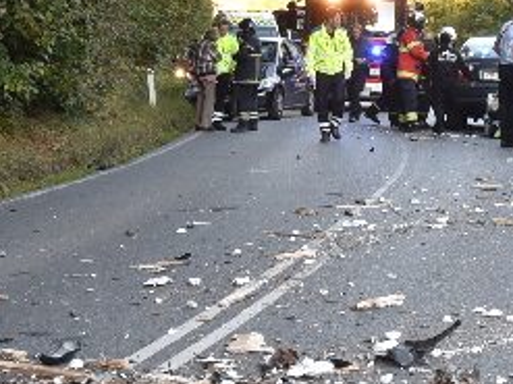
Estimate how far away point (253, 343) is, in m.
8.78
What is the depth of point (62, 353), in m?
8.31
